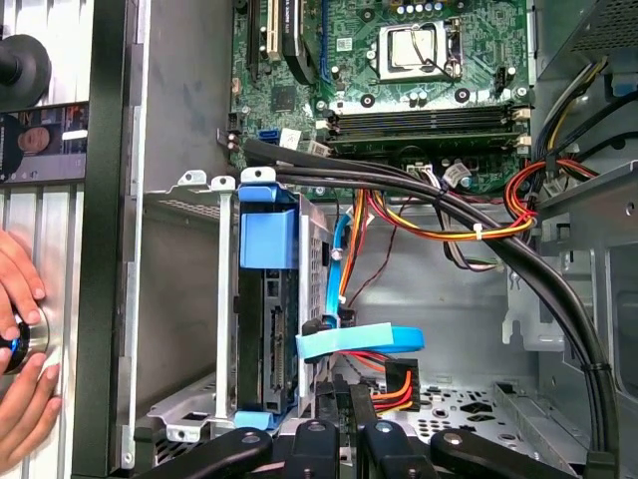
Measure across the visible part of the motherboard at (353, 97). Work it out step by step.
Actual size ≈ 24.3 cm
Opposite edges: (231, 97), (529, 97)
Size in the image = 529 - 231 = 298 px
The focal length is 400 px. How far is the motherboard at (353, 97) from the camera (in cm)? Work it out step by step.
Depth = focal length · actual size / size in the image = 400 · 24.3 / 298 = 32.6 cm
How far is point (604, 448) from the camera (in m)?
0.165
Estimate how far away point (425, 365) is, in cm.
31.7
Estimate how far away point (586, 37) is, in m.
0.252
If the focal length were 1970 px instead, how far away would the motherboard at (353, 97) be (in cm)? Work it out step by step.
Depth = focal length · actual size / size in the image = 1970 · 24.3 / 298 = 160.6 cm
